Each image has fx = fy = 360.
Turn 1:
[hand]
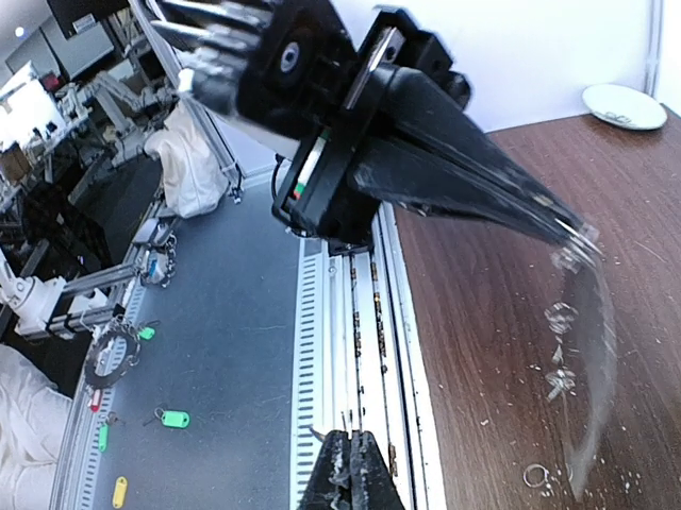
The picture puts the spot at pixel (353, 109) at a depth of 123mm.
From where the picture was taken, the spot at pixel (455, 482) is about 292mm away.
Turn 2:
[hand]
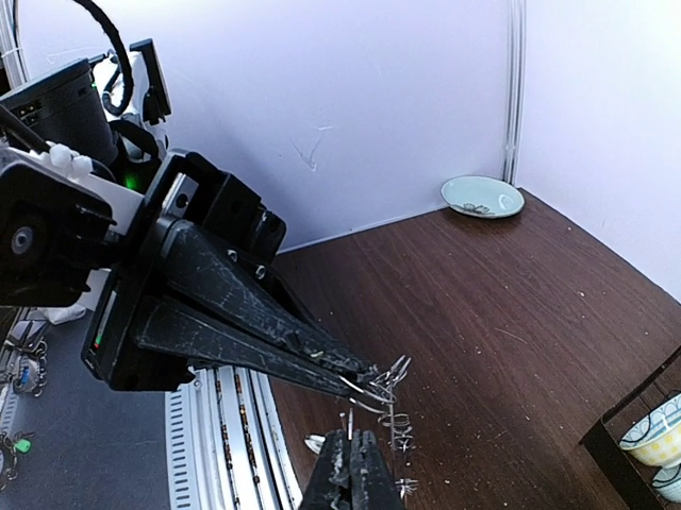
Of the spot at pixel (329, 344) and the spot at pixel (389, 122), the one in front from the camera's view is the spot at pixel (329, 344).
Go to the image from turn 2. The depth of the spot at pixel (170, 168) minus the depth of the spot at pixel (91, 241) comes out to 45mm.
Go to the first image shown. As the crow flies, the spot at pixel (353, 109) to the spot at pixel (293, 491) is 376mm.
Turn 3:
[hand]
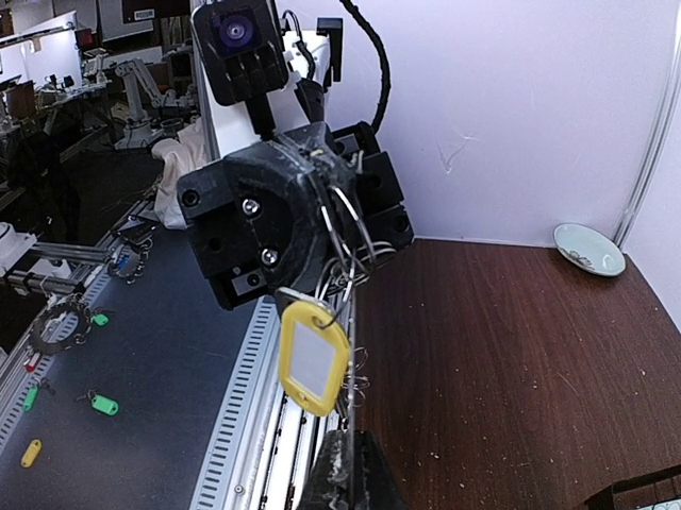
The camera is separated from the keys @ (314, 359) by 81mm.
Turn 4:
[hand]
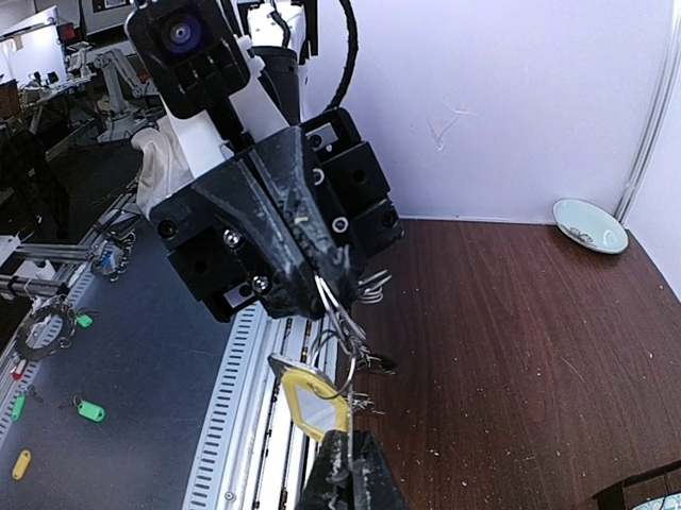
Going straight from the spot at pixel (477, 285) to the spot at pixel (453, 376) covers 186mm.
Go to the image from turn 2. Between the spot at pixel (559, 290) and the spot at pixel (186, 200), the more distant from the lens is the spot at pixel (559, 290).
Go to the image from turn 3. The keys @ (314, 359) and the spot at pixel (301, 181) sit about 42mm from each other.
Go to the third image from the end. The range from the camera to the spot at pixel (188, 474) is 355mm.
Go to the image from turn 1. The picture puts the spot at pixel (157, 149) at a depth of 655mm.
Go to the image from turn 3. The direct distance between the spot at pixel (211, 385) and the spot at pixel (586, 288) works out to 716mm.
